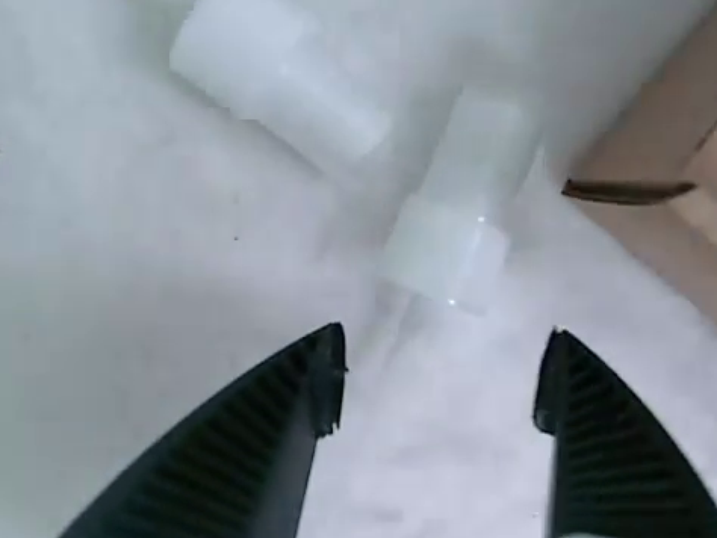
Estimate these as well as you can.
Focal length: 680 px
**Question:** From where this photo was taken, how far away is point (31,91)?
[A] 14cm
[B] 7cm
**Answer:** [A] 14cm

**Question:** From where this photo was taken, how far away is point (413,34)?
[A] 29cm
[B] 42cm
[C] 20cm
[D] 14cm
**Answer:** [D] 14cm

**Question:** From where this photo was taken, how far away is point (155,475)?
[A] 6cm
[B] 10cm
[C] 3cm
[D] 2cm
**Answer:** [B] 10cm

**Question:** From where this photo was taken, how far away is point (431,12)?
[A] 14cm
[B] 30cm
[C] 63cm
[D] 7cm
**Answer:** [A] 14cm

